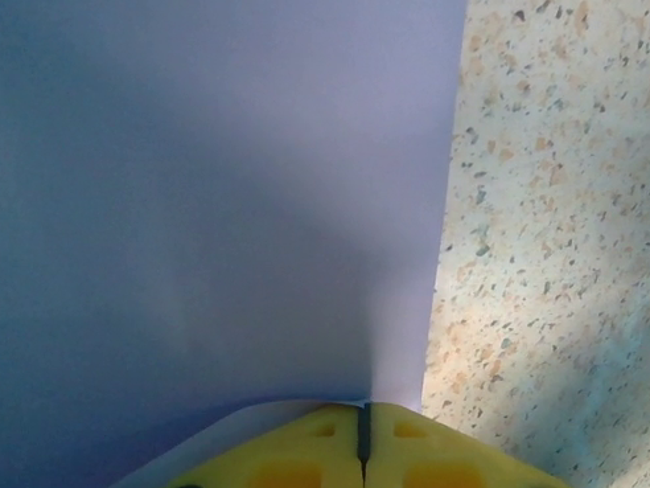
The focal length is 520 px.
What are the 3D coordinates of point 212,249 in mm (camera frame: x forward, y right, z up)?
(72, -15, -1)

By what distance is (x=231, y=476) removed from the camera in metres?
0.066

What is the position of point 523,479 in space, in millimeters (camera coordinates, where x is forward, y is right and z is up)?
(63, 25, -30)

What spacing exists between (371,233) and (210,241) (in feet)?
0.088

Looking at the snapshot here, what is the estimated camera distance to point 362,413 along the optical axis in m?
0.083

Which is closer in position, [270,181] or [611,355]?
[270,181]

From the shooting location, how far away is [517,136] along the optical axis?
0.304 ft

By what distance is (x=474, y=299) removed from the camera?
103 mm

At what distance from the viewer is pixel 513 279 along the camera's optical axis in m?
0.107

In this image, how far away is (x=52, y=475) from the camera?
7.3 cm

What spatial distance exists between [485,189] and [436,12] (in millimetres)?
33

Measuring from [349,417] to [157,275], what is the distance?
1.47 inches

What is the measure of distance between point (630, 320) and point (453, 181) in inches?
3.55

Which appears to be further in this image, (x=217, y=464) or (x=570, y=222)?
(x=570, y=222)

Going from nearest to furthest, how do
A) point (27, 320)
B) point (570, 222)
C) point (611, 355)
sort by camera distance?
point (27, 320) < point (570, 222) < point (611, 355)

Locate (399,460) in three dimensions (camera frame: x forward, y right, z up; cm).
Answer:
(6.9, 1.0, -2.9)

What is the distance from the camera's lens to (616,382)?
0.151m

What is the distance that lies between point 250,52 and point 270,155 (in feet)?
0.044

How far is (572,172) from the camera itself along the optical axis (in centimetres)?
10.4

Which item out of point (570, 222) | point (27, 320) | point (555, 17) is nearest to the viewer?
point (27, 320)

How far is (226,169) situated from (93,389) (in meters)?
0.035

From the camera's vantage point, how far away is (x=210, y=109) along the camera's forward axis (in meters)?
0.065

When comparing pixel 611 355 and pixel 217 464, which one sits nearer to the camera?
pixel 217 464
